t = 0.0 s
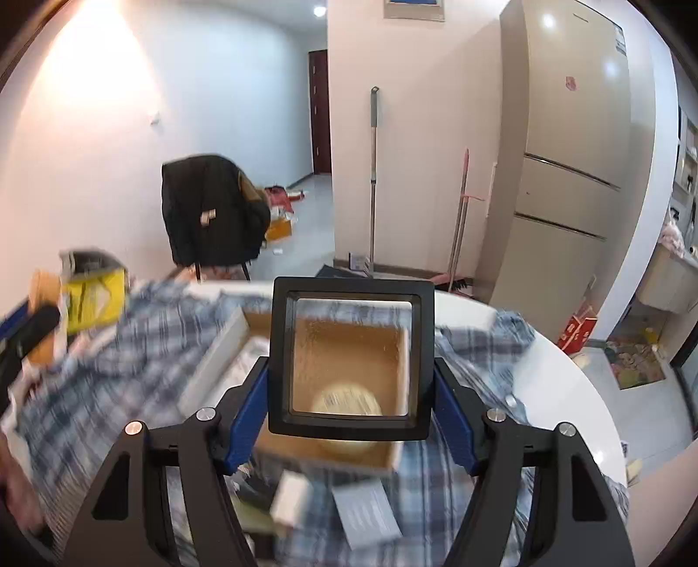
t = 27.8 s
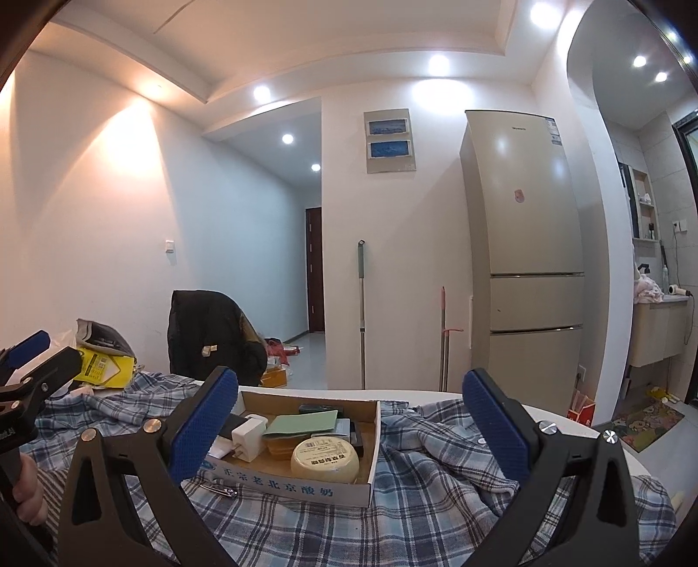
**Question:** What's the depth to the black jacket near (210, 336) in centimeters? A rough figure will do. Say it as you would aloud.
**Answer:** One hundred forty-one centimetres.

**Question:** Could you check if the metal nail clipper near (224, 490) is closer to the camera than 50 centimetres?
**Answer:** Yes.

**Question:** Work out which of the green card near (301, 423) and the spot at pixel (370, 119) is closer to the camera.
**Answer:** The green card near (301, 423).

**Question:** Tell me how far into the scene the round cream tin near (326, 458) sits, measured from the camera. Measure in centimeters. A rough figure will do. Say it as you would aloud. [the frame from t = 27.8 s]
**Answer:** Twenty-four centimetres.

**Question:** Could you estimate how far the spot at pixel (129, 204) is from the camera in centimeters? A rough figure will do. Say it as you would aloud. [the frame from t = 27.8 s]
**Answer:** One hundred thirty-seven centimetres.

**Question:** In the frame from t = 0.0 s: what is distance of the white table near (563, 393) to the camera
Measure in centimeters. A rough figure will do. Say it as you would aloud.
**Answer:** Twenty-eight centimetres.

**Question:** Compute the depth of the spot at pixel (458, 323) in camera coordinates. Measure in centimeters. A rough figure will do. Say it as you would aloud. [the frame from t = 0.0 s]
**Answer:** Forty centimetres.

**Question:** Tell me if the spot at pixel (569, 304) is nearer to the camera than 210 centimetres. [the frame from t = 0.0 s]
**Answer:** Yes.

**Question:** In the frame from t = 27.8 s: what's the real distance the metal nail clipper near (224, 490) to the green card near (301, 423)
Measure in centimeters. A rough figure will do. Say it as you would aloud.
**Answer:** Fourteen centimetres.

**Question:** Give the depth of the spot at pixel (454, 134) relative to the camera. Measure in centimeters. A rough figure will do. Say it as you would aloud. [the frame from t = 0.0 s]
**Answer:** One hundred seventeen centimetres.

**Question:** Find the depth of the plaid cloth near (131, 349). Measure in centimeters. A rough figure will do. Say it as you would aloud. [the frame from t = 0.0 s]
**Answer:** Thirty-three centimetres.

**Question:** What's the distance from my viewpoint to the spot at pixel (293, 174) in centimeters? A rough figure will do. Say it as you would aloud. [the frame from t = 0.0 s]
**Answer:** Three hundred fifty-five centimetres.

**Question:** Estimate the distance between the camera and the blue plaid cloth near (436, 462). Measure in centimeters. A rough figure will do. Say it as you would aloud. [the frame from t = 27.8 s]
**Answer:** Twenty-five centimetres.

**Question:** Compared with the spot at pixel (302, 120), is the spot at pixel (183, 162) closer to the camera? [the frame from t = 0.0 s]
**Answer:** Yes.

